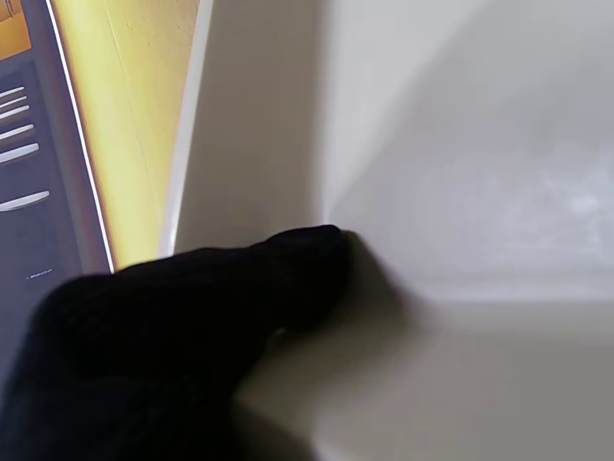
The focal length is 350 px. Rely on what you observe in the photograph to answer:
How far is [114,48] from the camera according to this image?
375 millimetres

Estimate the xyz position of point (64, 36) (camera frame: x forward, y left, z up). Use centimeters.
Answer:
(38.6, 28.2, 22.6)

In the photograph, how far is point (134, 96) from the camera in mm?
367

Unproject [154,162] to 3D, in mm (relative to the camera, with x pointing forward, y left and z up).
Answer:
(358, 161, 71)

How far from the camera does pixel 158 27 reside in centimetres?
36.4

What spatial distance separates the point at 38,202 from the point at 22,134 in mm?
88

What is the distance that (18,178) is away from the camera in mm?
374

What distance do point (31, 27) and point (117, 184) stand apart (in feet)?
0.775

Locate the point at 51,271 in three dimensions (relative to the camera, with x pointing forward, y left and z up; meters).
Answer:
(0.348, 0.272, -0.043)

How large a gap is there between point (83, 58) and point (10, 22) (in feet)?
0.396

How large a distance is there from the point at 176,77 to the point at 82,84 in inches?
4.63

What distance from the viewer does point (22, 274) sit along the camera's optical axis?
35.0 cm

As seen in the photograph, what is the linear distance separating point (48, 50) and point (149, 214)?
24.5 centimetres

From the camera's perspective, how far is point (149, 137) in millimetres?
361

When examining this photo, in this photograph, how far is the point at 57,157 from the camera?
37.3 cm

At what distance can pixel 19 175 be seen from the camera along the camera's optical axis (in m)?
0.375

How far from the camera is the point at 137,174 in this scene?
35.9cm
